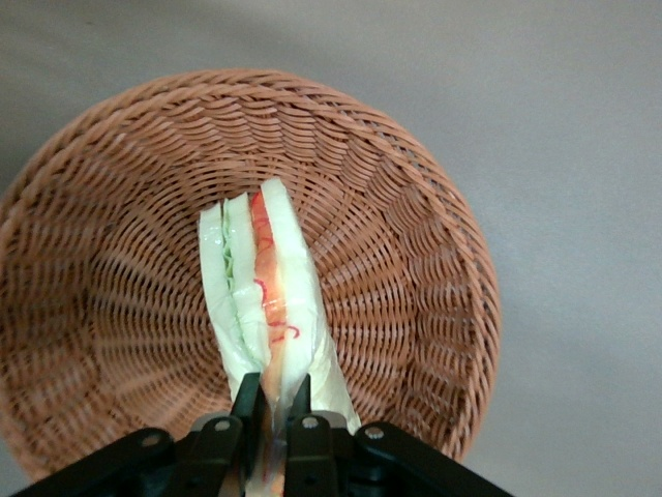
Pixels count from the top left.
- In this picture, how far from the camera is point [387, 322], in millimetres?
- 264 mm.
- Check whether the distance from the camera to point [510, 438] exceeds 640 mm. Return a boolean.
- False
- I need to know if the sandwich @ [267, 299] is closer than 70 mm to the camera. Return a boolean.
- False
